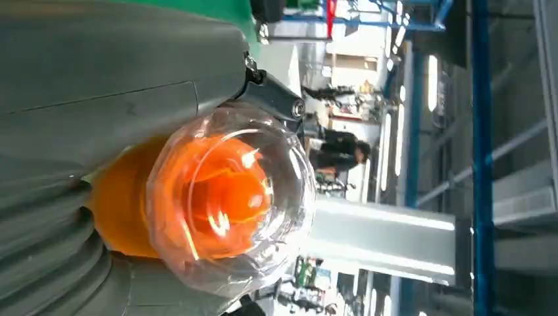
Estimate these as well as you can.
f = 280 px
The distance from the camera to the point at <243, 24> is 925 mm.
